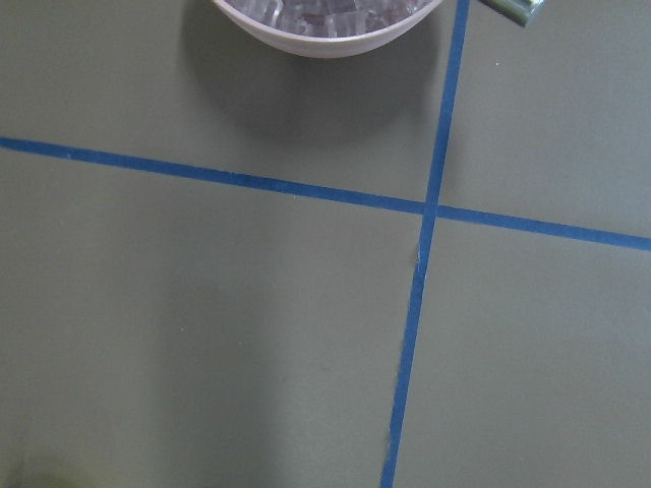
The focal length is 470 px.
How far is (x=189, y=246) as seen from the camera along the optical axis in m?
0.372

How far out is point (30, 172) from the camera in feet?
1.213

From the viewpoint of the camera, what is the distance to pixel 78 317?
370 millimetres

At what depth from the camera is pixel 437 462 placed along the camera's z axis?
1.227ft

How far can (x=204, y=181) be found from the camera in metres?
0.372

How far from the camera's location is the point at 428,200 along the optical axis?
376 millimetres

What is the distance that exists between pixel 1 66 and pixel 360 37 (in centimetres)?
29.2

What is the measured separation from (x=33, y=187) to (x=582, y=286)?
44.4 cm

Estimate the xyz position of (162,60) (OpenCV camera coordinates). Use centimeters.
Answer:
(-13.0, -14.4, 37.3)

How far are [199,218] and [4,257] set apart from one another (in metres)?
0.156

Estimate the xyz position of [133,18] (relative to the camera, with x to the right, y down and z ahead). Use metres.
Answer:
(-0.153, -0.178, 0.373)

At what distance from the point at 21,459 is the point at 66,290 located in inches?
5.41

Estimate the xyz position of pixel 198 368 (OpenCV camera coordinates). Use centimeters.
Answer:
(-10.1, 10.0, 37.1)

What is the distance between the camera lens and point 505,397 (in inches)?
14.79

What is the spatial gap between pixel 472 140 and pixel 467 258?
9.5 cm

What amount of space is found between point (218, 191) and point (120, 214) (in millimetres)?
79

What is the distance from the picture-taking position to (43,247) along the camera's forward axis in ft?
1.212

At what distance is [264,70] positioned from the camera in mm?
374
